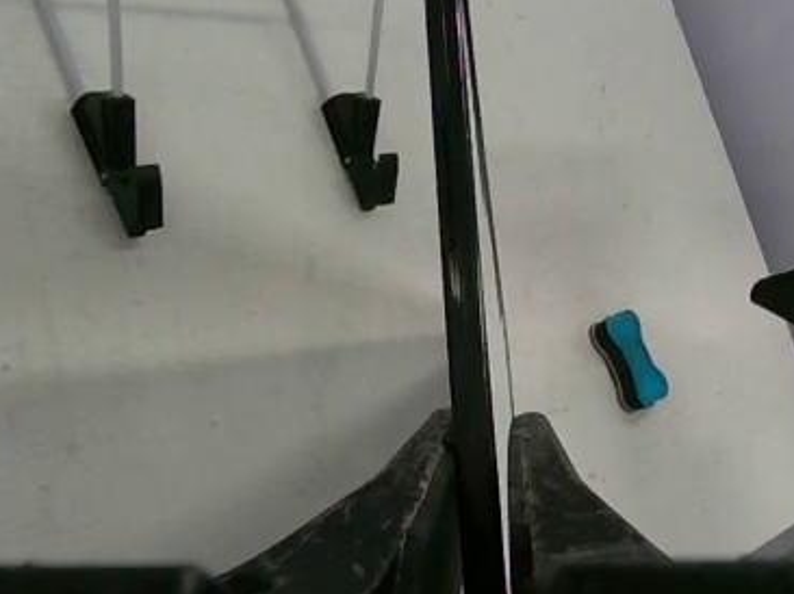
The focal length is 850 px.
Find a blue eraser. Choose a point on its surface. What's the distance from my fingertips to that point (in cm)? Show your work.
Where the fingertips would meet: pixel (488, 429), depth ≈ 14.9 cm
Blue eraser: pixel (638, 384), depth ≈ 62.1 cm
Forward = object depth − fingertip depth = 62.1 − 14.9 = 47.2 cm
Right of the fingertips ≈ 9.2 cm
Down from the fingertips ≈ 2.1 cm
Total distance = √(forward² + right² + down²) = √(47.2² + 9.2² + 2.1²) = 48.1 cm
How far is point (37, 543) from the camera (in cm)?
35.4
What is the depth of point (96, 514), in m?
0.372
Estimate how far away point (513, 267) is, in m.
0.594
